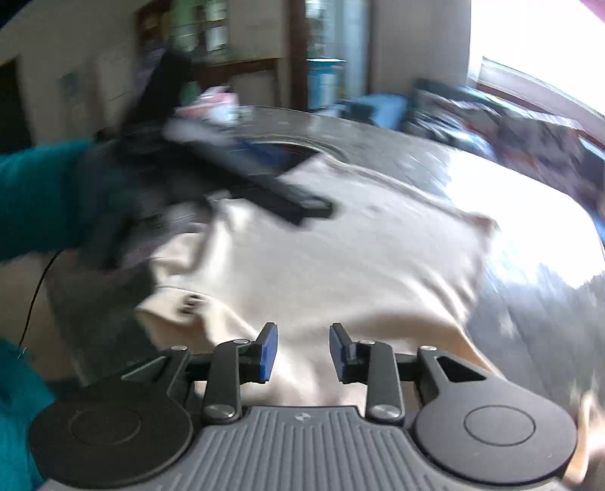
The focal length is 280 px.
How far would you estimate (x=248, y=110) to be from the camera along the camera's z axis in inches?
27.71

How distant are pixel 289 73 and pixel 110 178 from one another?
2.665 metres

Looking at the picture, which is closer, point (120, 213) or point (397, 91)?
point (120, 213)

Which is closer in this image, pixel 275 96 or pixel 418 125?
pixel 418 125

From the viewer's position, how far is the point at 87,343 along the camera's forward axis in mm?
189

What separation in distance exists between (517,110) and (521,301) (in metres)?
1.874

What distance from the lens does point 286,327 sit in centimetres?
20.4

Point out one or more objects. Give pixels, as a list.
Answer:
- teal sleeve [34, 197]

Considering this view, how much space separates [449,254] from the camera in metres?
0.256

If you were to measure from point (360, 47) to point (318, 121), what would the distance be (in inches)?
162.01

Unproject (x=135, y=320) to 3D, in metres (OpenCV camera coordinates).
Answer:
(-0.147, 0.051, 0.212)

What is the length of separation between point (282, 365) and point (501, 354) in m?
0.175

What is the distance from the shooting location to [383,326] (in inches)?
7.76

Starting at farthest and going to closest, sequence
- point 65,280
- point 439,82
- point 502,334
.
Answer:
point 439,82
point 65,280
point 502,334

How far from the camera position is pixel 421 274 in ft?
0.780

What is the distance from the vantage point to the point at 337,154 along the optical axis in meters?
0.457

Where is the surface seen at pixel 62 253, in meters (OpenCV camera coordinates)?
(-0.330, -0.011, 0.281)

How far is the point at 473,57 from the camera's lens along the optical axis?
128.7cm
